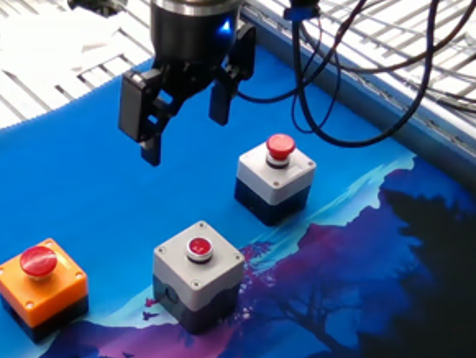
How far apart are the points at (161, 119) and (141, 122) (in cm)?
2.5
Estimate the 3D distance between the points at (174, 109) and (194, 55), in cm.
6.0
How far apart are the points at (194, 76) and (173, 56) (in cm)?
3.0
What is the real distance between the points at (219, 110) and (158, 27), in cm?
14.6
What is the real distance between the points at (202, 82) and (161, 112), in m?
0.051
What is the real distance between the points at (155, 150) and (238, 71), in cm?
11.4
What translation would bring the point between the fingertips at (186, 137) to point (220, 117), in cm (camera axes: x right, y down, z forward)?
3.5, -2.2, 1.3
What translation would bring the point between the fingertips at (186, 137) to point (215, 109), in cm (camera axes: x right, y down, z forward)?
3.0, -3.0, 1.2
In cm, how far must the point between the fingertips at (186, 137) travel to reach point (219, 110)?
4.4
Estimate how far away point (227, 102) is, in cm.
73.7
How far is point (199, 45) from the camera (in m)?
0.621
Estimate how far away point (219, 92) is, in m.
0.739
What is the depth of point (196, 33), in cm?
61.3
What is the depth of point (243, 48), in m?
0.702
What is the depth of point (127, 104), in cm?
65.9
